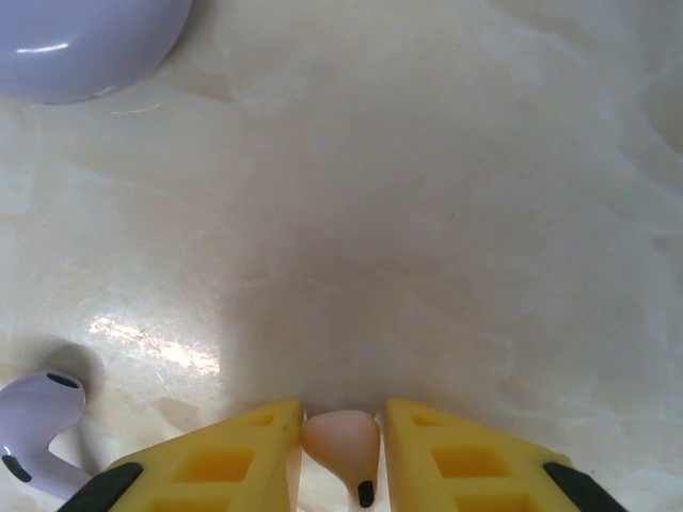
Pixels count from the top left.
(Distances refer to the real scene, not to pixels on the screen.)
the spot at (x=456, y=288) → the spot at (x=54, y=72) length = 3.1 inches
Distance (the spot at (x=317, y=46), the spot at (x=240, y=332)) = 2.3 inches
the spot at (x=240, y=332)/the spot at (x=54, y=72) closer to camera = The spot at (x=54, y=72)
